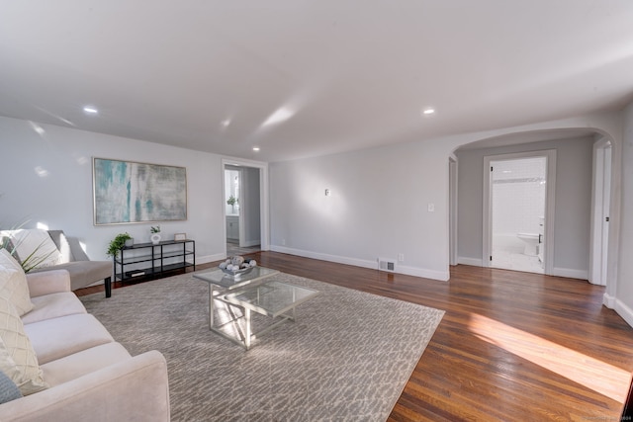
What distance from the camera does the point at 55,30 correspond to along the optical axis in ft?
5.01

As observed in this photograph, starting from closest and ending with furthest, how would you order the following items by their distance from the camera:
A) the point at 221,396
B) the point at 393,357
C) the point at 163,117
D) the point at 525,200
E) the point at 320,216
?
the point at 221,396 < the point at 393,357 < the point at 163,117 < the point at 320,216 < the point at 525,200

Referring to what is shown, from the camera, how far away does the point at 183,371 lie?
6.10 ft

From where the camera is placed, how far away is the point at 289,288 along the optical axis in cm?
272

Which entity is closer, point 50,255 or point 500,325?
point 500,325

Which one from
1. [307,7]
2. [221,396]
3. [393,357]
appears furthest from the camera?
[393,357]

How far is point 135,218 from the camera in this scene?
419 cm

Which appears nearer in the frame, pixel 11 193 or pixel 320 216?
pixel 11 193

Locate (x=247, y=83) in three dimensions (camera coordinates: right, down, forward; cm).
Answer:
(-59, -109, 218)

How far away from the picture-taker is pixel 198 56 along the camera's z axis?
5.91 feet

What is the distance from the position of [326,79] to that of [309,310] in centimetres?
234

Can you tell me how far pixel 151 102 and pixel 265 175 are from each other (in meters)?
3.75

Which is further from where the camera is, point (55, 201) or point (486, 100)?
point (55, 201)

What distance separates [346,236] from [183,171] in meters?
3.32

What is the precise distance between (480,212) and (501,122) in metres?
2.17

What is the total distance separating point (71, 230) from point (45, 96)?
198 centimetres

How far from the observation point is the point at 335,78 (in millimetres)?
2096

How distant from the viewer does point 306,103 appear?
2602 millimetres

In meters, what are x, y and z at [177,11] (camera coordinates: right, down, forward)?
(-0.75, -1.09, 1.39)

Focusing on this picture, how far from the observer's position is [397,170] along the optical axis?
14.5ft

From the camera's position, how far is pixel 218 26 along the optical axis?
4.92ft

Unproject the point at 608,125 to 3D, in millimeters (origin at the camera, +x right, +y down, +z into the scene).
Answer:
(3275, -964, 2865)

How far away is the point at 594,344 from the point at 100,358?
364 centimetres
